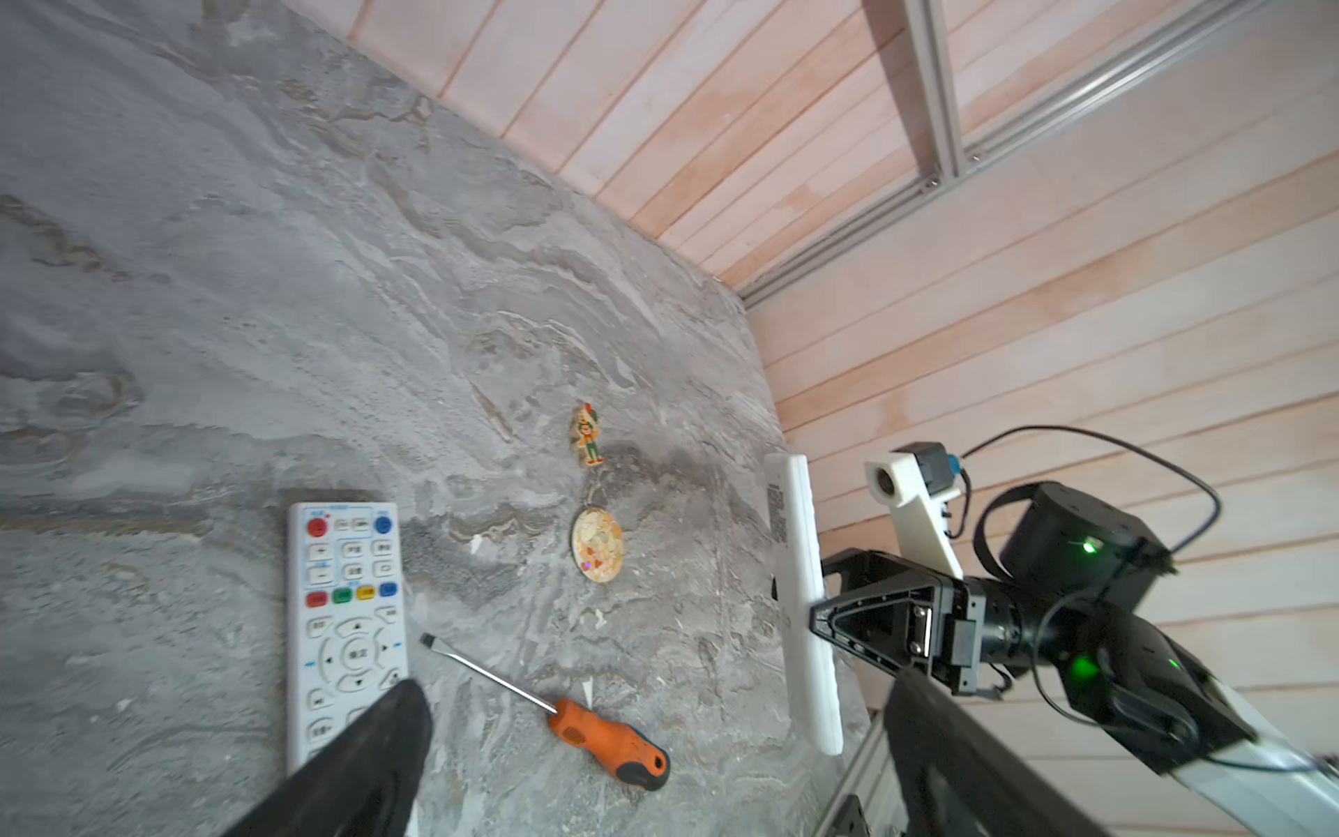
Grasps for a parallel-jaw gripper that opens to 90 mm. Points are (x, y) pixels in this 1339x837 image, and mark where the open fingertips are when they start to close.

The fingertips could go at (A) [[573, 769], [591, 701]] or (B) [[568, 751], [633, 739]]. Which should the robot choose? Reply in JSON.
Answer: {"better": "A", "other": "too_narrow"}

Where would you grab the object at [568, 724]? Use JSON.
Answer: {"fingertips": [[543, 755], [570, 686]]}

